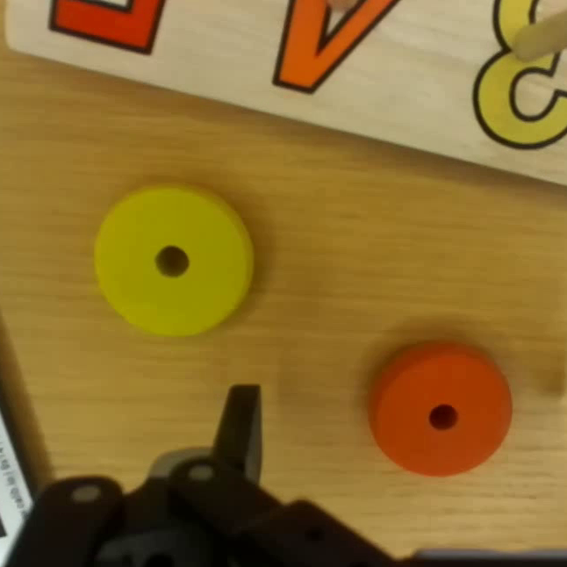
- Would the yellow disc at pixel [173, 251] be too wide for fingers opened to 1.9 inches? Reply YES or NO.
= NO.
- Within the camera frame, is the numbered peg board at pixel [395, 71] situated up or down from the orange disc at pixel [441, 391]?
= up
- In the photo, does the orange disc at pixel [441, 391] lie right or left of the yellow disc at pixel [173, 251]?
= right
